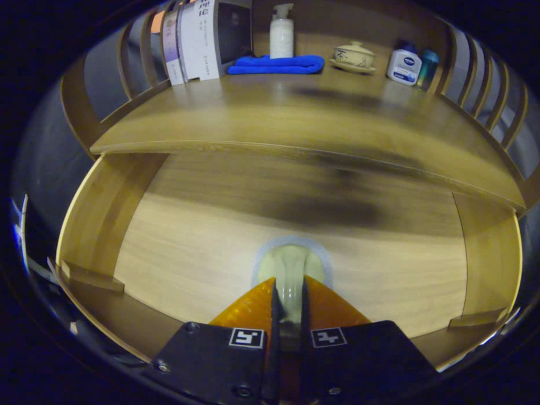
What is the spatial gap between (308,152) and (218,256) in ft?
0.489

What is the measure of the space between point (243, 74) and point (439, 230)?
1.241 feet

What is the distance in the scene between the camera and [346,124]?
0.361 ft

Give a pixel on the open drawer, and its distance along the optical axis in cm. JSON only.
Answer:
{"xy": [193, 242], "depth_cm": 19.4}

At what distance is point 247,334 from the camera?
6.1 cm

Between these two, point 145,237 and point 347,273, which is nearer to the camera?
point 347,273

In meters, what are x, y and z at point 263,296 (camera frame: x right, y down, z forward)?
(-0.006, 0.071, 0.108)

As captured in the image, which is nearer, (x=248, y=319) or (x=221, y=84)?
(x=248, y=319)

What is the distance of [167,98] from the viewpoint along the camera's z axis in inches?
7.34

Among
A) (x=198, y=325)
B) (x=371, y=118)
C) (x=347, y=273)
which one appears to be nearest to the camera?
(x=198, y=325)

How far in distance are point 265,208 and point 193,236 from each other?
9.2 centimetres

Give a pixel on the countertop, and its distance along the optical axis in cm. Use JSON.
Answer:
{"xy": [287, 117], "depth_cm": 11.7}

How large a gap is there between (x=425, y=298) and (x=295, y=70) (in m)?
0.372

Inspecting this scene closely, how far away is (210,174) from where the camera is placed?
0.248 m

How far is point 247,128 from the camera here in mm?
112

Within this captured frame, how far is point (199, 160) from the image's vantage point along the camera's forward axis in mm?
267

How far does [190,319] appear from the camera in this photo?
142mm

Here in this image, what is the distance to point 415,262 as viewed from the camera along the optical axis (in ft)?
0.507

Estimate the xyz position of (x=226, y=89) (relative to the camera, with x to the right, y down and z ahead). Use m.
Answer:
(-0.053, -0.145, 0.169)
